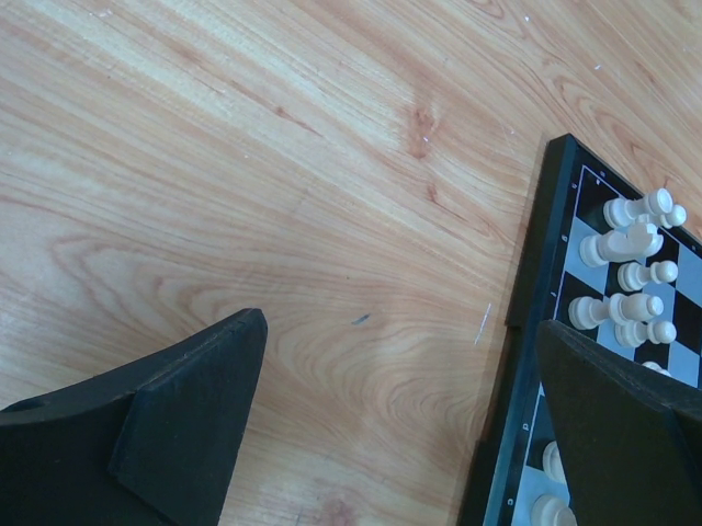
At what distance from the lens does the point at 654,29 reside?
0.33m

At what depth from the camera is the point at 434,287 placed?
0.694 ft

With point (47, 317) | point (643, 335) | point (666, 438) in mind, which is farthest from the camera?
point (643, 335)

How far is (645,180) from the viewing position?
0.980ft

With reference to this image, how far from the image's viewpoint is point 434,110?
0.747ft

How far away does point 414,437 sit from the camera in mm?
195

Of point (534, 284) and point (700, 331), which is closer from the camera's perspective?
point (534, 284)

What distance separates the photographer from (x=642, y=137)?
304mm

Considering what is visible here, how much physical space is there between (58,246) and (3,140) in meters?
0.04

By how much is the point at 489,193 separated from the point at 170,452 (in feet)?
0.62

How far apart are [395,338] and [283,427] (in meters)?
0.06

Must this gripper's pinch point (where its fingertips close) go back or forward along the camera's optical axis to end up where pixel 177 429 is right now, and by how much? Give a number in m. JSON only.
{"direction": "back", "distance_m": 0.052}

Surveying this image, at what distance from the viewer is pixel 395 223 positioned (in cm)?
20.8

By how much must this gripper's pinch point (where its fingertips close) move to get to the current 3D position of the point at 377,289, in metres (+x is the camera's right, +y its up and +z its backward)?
(-0.004, 0.009, -0.051)

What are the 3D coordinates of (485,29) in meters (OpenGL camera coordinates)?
(0.074, 0.128, -0.252)

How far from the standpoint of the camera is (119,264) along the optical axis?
0.526 ft

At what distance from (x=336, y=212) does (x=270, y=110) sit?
47 millimetres

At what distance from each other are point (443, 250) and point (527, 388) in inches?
2.88

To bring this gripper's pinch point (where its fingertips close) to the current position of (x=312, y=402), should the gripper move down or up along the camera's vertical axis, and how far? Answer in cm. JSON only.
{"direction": "down", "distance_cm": 3.2}

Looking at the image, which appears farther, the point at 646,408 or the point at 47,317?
the point at 47,317

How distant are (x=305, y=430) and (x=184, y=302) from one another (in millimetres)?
63

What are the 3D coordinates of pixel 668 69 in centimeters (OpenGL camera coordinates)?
(24.1, 14.8, -33.4)

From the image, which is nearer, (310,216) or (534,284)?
(310,216)

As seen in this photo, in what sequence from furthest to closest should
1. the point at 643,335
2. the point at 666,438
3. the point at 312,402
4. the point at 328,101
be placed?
the point at 643,335, the point at 328,101, the point at 312,402, the point at 666,438

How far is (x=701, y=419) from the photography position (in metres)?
0.07

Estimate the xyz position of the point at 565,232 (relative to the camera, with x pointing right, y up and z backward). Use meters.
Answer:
(0.109, 0.015, -0.230)

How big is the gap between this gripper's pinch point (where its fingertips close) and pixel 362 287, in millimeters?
50
